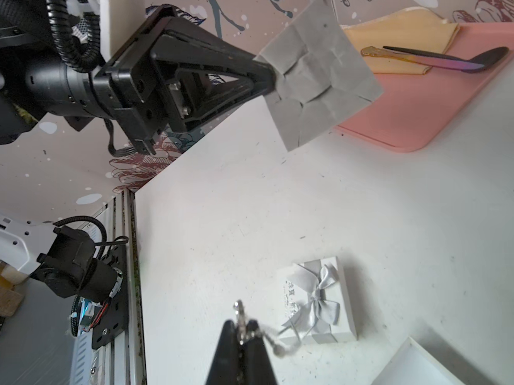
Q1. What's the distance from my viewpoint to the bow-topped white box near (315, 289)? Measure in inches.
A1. It's roughly 10.8 inches from the lens.

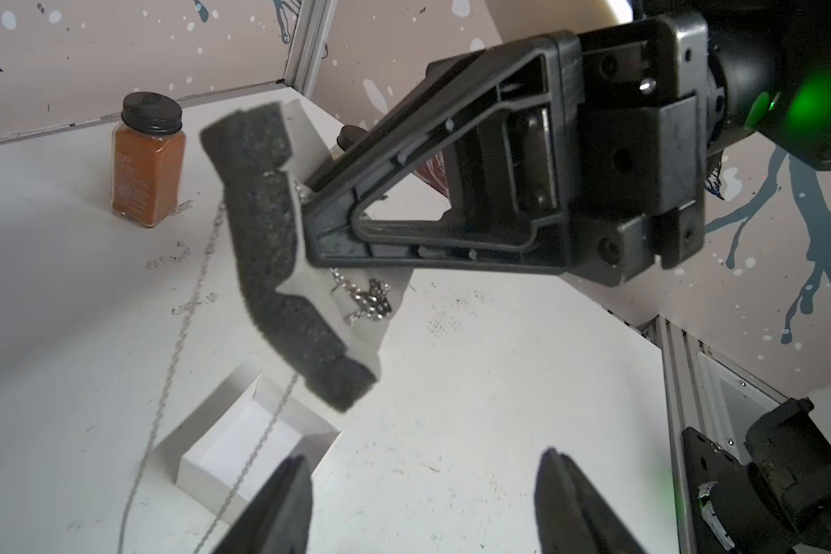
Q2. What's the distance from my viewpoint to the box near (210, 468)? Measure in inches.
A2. It's roughly 11.1 inches from the lens.

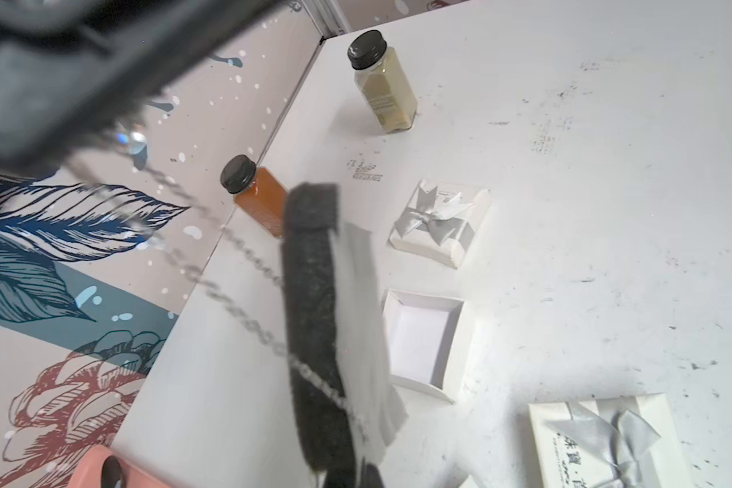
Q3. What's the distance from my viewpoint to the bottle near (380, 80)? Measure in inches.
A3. It's roughly 16.8 inches from the lens.

